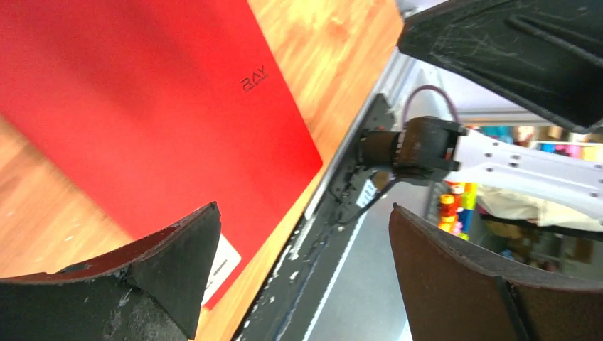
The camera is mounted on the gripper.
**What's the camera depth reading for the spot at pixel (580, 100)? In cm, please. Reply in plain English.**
11.6 centimetres from the camera.

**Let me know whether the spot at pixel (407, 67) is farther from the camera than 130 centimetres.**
No.

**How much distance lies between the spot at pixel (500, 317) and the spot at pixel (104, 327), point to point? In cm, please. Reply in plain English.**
Straight line: 8.3 centimetres.

